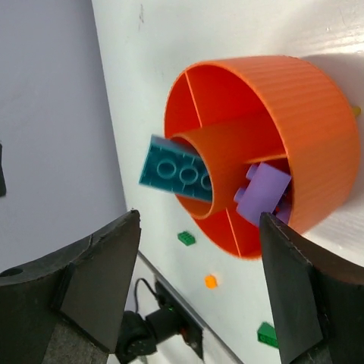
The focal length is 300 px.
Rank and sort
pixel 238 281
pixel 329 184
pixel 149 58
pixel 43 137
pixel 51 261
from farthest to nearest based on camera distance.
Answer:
pixel 43 137 → pixel 149 58 → pixel 238 281 → pixel 329 184 → pixel 51 261

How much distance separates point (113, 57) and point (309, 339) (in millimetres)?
641

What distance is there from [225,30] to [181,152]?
0.182 meters

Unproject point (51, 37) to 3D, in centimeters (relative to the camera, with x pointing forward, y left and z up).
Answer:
(67.8, 28.7, 31.8)

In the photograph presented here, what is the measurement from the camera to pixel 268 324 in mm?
370

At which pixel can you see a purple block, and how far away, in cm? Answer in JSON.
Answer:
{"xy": [264, 189], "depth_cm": 15.7}

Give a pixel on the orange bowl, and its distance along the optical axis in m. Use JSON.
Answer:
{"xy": [317, 137], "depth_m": 0.167}

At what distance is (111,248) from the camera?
4.39 inches

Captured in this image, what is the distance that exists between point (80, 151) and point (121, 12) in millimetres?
354

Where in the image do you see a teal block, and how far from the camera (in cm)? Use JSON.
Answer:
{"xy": [177, 173], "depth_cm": 21.0}

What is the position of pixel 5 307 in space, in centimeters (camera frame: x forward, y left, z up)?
(5.7, 3.2, -2.3)

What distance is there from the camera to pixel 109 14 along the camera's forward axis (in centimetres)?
57.7

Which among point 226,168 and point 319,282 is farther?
point 226,168

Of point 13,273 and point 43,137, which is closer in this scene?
point 13,273

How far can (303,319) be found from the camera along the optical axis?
75mm

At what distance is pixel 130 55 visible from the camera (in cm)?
53.5

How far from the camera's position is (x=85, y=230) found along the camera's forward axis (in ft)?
2.683

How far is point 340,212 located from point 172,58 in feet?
0.989

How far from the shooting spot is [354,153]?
0.634 feet

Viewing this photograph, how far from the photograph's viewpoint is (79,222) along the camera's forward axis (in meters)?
0.805
